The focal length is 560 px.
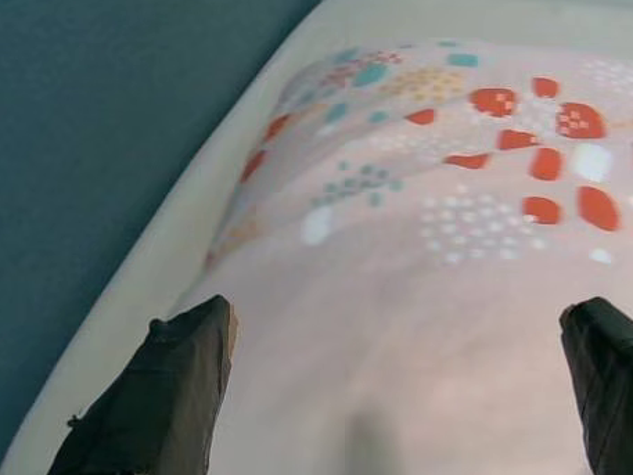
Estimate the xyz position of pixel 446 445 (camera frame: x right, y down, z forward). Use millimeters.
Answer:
(48, 76, 202)

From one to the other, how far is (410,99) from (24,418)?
0.397m

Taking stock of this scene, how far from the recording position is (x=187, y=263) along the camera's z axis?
1.685 ft

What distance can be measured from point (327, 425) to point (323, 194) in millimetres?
154

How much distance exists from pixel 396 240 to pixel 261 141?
0.208 meters

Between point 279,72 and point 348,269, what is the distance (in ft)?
1.670

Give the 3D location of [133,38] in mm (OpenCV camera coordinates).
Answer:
(-161, -176, 509)

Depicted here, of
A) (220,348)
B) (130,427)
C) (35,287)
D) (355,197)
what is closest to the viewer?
(130,427)

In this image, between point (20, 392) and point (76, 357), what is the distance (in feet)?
0.174

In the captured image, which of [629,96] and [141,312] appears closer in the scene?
[629,96]

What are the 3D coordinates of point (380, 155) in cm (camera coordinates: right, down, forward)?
(3.9, -5.0, 34.4)

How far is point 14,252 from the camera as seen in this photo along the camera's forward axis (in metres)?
0.430

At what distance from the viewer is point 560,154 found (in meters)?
0.319

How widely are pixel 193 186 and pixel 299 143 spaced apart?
0.223 meters

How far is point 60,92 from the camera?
44.3 centimetres

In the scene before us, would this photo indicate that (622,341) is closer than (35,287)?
Yes

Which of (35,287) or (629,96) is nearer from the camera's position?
(629,96)

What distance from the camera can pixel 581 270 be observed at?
25.8cm

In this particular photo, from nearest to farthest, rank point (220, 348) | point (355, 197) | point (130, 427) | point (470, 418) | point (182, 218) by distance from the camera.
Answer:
point (130, 427) < point (220, 348) < point (470, 418) < point (355, 197) < point (182, 218)

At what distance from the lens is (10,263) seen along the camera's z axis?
42.9 centimetres

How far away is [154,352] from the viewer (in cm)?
8.5

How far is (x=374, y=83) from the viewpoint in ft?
1.368

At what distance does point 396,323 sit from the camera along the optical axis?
245 mm
